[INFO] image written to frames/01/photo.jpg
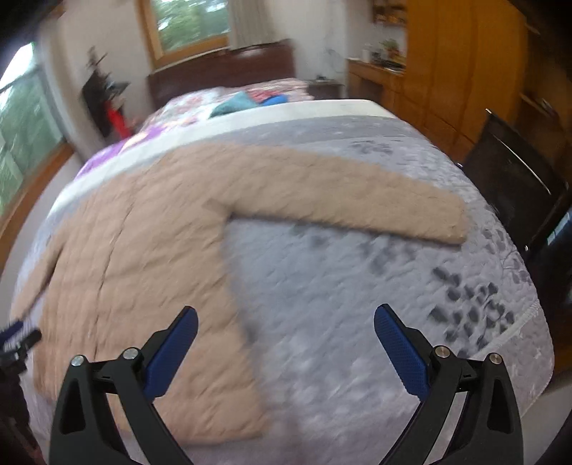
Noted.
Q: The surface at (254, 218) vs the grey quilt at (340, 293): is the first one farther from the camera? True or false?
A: True
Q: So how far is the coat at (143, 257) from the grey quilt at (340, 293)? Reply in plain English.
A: I'd say 28.3 cm.
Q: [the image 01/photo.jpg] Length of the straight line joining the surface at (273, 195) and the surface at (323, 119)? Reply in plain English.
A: Looks like 34.7 cm.
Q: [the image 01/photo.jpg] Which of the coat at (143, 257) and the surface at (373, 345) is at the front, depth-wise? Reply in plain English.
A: That would be the surface at (373, 345).
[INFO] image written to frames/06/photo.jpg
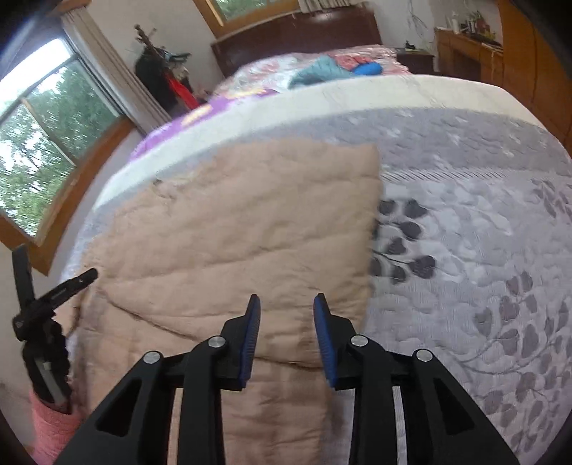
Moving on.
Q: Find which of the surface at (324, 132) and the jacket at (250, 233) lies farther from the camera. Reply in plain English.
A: The farther one is the surface at (324, 132).
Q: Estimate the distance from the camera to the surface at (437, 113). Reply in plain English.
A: The camera is 23.3 cm from the surface at (437, 113).
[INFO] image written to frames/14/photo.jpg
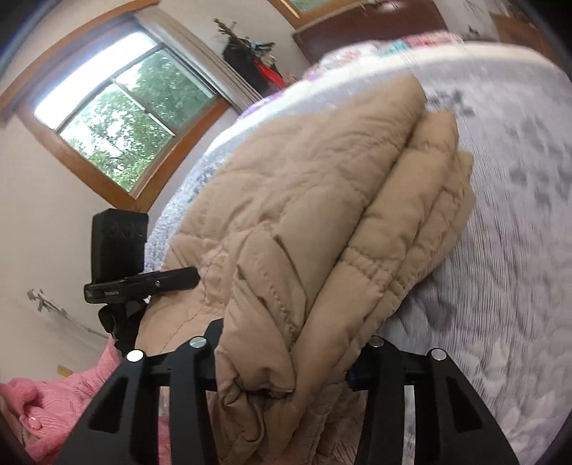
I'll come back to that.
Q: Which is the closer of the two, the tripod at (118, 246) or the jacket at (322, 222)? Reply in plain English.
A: Pretty sure it's the jacket.
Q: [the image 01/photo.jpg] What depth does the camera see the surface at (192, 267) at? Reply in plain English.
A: I'd estimate 26.3 cm.
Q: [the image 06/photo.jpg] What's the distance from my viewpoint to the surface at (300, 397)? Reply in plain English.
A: 12.5 cm or so.
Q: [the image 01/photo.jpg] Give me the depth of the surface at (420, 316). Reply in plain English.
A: That's 21.6 cm.
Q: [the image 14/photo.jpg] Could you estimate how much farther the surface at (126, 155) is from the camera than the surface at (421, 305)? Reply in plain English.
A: Estimated 113.8 cm.
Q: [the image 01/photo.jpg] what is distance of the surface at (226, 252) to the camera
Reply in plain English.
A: 29.8 cm, roughly.
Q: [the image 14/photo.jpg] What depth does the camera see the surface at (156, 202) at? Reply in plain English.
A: I'd say 141.0 cm.
